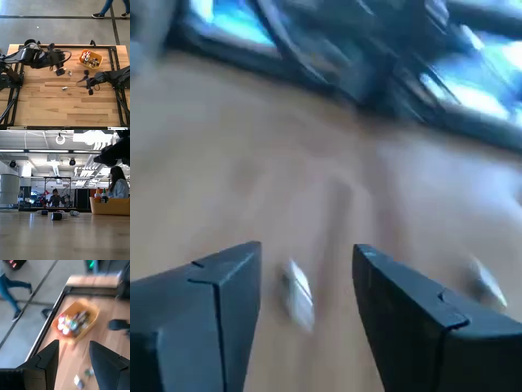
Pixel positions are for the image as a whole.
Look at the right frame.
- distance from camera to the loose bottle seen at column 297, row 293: 0.29 m.
